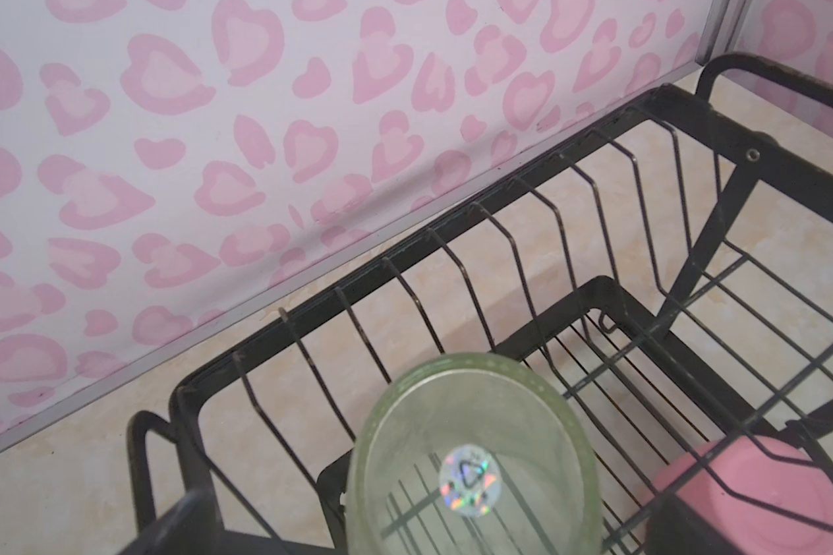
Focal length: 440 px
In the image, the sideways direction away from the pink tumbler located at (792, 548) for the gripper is left.
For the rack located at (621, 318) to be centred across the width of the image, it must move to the left.
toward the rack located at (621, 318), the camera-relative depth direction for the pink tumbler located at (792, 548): farther
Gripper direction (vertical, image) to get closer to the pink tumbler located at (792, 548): down.
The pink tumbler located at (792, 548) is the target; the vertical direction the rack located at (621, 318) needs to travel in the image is down.
